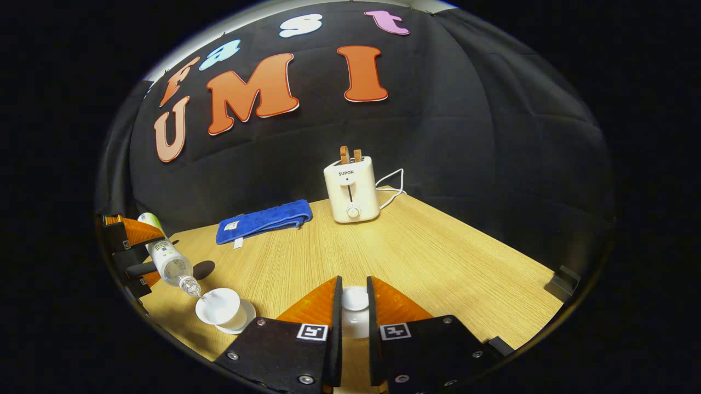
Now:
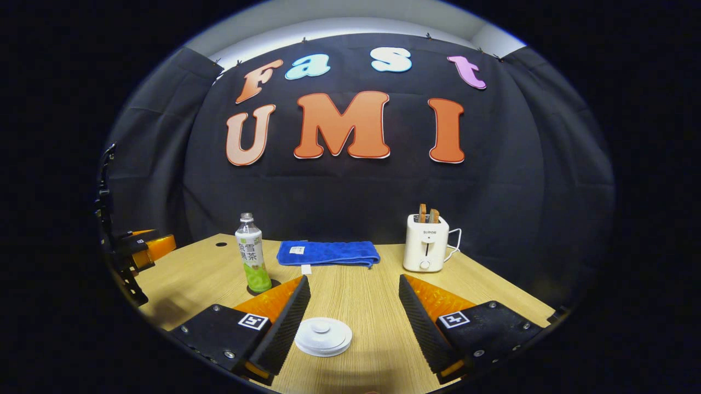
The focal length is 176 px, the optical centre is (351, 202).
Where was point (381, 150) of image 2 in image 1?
[290, 103]
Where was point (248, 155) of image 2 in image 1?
[174, 148]
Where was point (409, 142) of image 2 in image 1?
[320, 90]
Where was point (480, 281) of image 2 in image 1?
[429, 227]
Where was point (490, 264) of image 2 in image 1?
[448, 204]
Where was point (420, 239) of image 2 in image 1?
[338, 183]
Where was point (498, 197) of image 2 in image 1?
[438, 131]
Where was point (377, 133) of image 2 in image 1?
[282, 89]
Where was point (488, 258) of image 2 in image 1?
[443, 197]
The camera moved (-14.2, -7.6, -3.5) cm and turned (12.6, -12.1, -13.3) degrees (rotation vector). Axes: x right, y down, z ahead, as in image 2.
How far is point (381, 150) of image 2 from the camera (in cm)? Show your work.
Same point in image 1: (290, 103)
Lens distortion: too large to triangulate
Depth: about 69.5 cm
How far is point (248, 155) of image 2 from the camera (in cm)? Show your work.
Same point in image 1: (174, 148)
Lens distortion: too large to triangulate
Depth: about 67.8 cm
